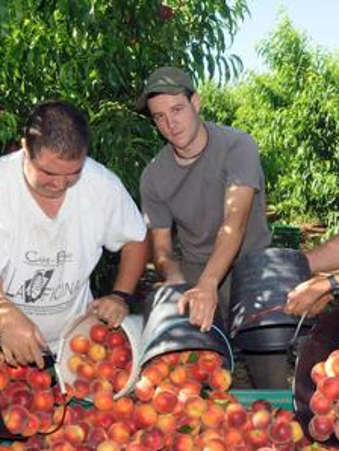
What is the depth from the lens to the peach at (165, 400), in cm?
192.9
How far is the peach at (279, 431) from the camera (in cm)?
188.0
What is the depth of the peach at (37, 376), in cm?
191.7
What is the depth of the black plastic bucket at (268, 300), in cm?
220.5
